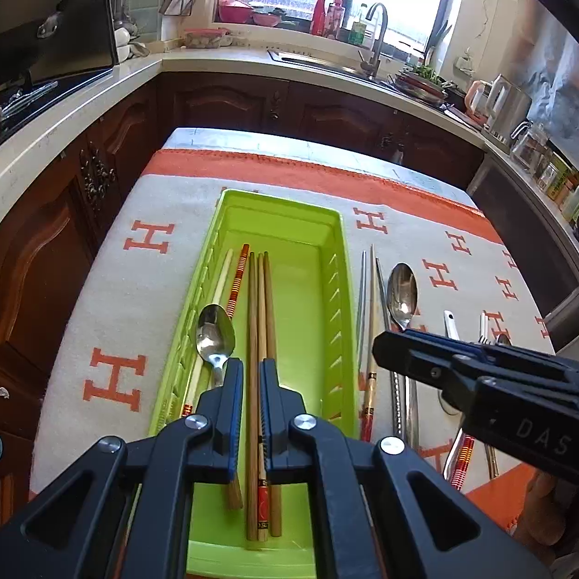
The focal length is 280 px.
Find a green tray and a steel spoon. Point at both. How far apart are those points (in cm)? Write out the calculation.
Green tray: pixel (302, 238), depth ≈ 29.0 cm
Steel spoon: pixel (215, 331), depth ≈ 20.1 cm
Gap in the image plane ≈ 11.5 cm
Depth gap = 29.0 - 20.1 = 8.9 cm
Distance = sqrt(gap in the image plane^2 + depth gap^2) = sqrt(11.5^2 + 8.9^2) = 14.5 cm
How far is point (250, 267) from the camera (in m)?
0.26
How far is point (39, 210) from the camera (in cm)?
27.3
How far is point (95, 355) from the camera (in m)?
0.20
